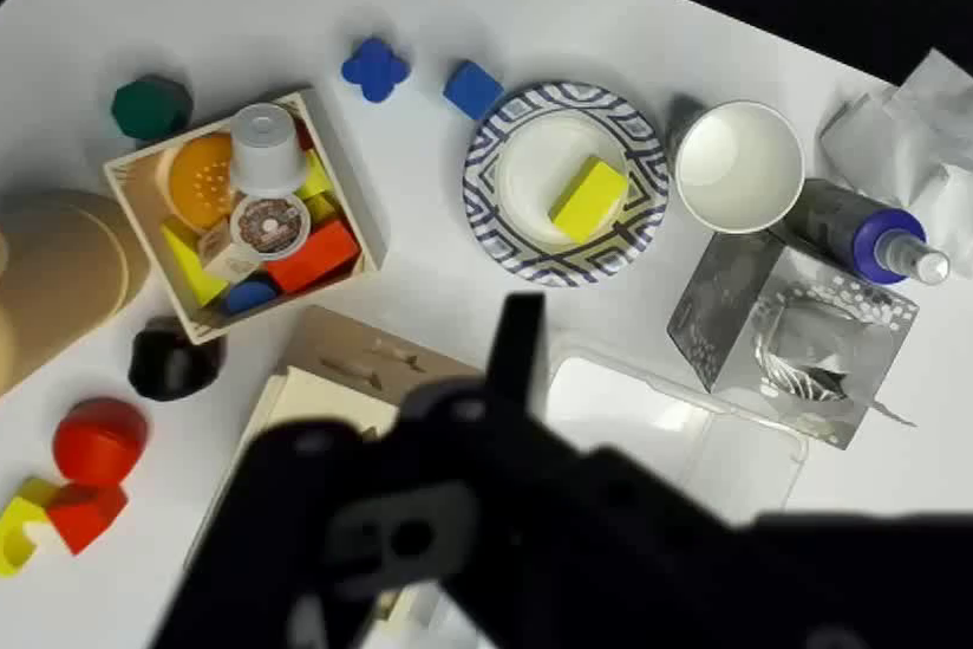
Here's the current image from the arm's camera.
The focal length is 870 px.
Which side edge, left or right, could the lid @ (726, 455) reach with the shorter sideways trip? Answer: right
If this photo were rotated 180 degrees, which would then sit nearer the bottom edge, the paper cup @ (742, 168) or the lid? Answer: the paper cup
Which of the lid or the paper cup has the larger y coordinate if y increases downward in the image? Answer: the lid
